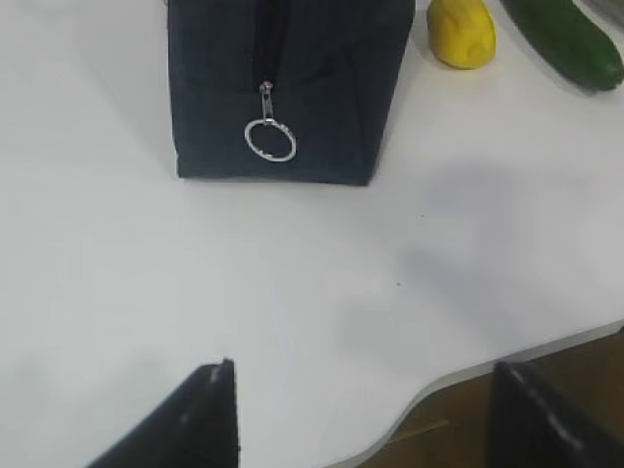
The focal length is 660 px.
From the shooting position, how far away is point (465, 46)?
0.513 m

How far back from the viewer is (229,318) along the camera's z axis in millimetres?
396

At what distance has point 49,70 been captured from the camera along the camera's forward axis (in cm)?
53.3

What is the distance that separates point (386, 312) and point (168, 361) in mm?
129

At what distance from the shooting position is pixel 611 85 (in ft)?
1.591

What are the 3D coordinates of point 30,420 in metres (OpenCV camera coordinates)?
(-0.148, 0.098, 0.361)

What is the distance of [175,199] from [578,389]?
97.5 centimetres

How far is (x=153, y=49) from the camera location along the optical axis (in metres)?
0.549

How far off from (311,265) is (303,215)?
41mm

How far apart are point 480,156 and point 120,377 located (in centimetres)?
28.4

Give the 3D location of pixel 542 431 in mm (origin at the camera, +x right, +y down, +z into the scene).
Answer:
(32, 27, 90)

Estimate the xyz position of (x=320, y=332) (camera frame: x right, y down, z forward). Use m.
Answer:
(0.005, 0.058, 0.389)

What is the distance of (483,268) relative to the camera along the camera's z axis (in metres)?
0.415

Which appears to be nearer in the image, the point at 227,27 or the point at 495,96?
the point at 227,27

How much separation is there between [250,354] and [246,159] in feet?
0.414

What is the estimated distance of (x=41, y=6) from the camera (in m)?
0.585

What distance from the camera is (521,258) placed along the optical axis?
420 mm

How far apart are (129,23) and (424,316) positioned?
362 millimetres

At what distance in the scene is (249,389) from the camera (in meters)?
0.369

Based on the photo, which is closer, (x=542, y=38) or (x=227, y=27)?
(x=227, y=27)
